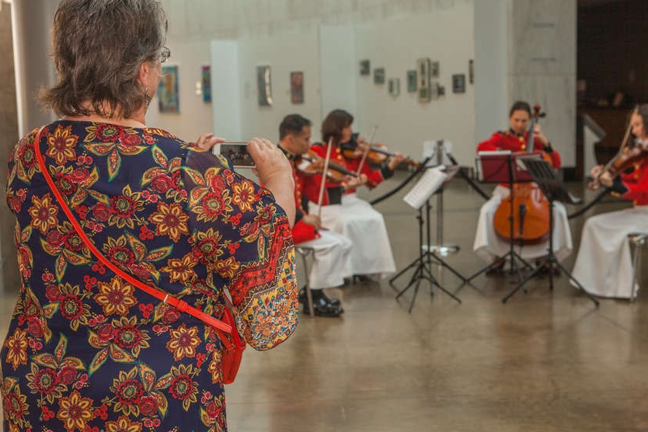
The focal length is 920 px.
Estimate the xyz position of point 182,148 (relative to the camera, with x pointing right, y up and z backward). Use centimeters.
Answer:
(-25, 12, -166)

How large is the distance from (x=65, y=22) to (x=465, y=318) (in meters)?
4.61

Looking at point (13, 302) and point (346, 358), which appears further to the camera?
point (13, 302)

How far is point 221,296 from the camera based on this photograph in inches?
71.3

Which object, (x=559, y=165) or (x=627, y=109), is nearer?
(x=559, y=165)

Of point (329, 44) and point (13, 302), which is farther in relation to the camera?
point (329, 44)

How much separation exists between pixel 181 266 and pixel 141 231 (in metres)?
0.10

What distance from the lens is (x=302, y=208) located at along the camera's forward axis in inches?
258

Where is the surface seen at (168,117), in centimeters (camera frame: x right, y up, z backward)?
(-317, 201, -1893)

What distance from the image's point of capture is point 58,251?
168 centimetres

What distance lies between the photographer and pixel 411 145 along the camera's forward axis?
14.2 meters

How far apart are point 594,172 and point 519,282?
0.97 metres

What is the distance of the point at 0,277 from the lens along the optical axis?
6858 mm

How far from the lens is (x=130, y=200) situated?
5.34ft

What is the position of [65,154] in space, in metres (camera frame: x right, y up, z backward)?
(-0.46, 0.11, -1.66)

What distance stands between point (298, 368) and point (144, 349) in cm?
335

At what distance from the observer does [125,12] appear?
1.69 m

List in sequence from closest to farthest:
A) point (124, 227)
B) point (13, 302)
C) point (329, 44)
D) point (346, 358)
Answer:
point (124, 227), point (346, 358), point (13, 302), point (329, 44)

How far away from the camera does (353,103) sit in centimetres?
1476

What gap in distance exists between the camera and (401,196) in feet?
43.8

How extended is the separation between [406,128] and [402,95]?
506mm

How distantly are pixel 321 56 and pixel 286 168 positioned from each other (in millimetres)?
12585

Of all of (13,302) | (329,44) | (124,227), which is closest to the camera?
(124,227)
